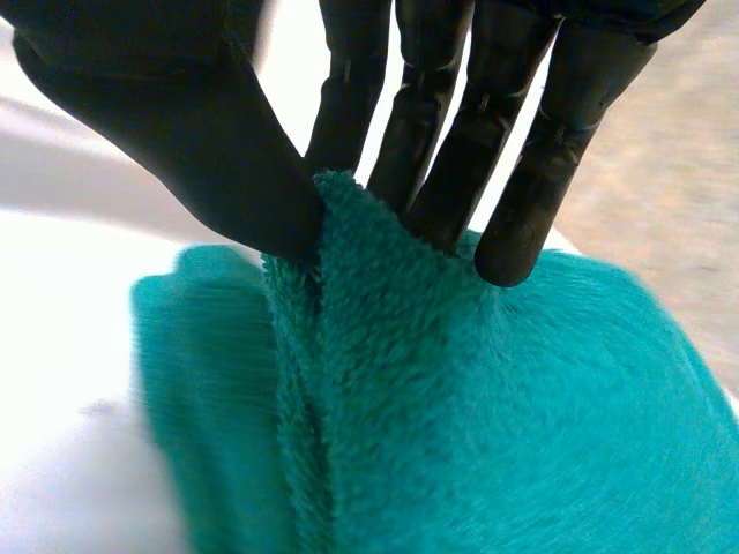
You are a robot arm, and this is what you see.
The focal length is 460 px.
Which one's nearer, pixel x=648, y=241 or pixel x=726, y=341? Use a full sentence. In this photo, of pixel x=648, y=241 and pixel x=726, y=341, the one closer to the camera is pixel x=726, y=341.
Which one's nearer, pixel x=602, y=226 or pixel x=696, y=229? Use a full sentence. In this photo, of pixel x=602, y=226 and pixel x=696, y=229, the one closer to the camera is pixel x=696, y=229.
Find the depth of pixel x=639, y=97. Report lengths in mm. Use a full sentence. In this image, the depth of pixel x=639, y=97 is roughly 694 mm.
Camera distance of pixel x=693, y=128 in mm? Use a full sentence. The estimated depth of pixel x=693, y=128 from the camera is 627 mm.
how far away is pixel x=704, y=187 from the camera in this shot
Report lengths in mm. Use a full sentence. The camera sees pixel x=704, y=187 at a depth of 605 mm.
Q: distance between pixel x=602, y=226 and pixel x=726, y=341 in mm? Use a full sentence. As the crow flies, pixel x=602, y=226 to pixel x=726, y=341 is 230 mm.
